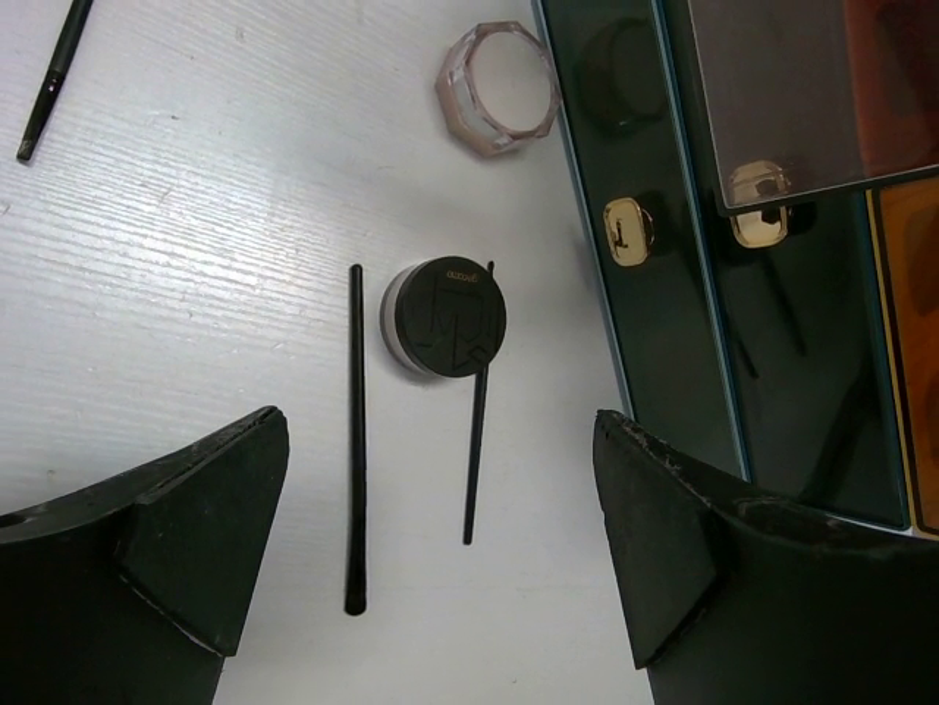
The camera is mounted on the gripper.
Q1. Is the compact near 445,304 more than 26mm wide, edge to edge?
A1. yes

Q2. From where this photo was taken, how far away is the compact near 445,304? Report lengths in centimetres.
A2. 29.0

